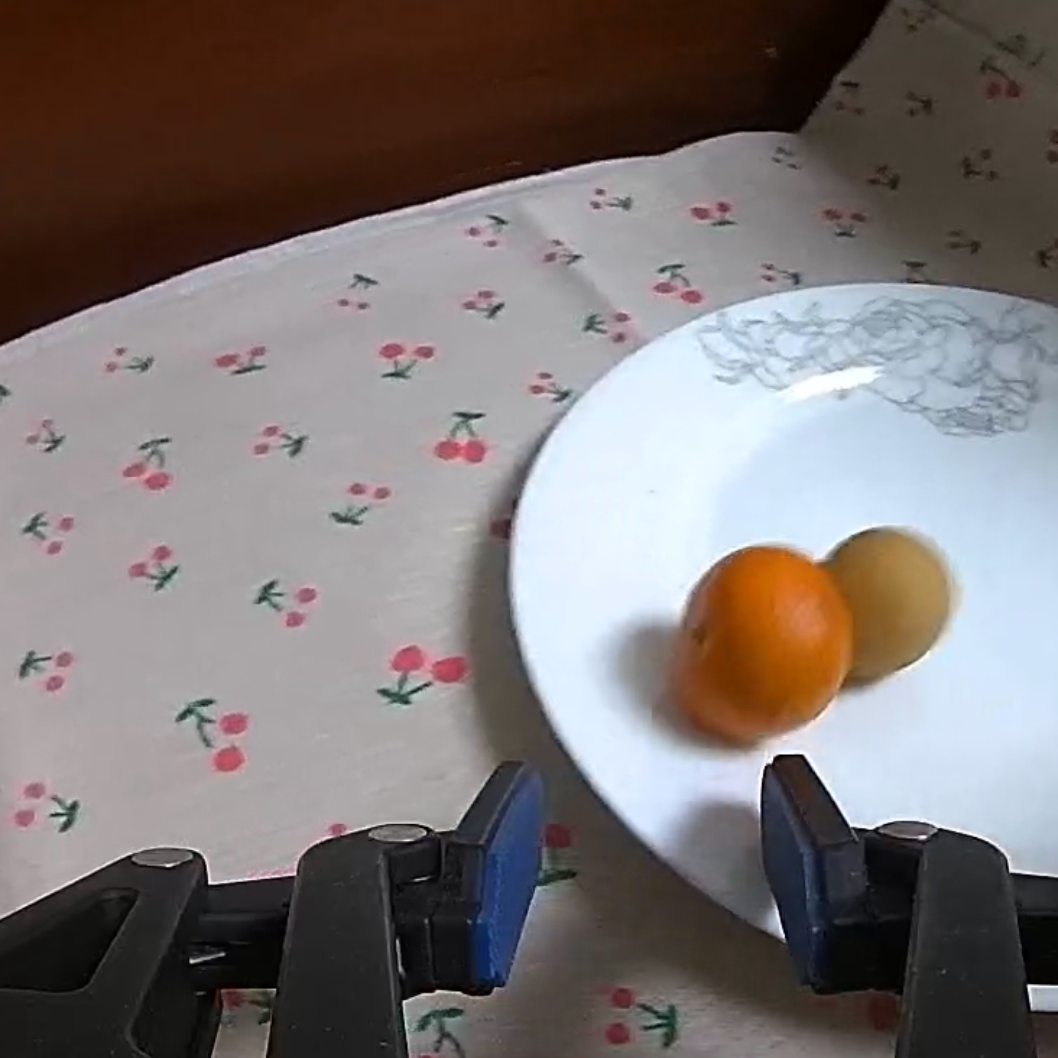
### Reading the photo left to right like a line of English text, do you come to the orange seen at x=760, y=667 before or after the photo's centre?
after

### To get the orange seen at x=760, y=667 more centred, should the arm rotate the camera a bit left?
no

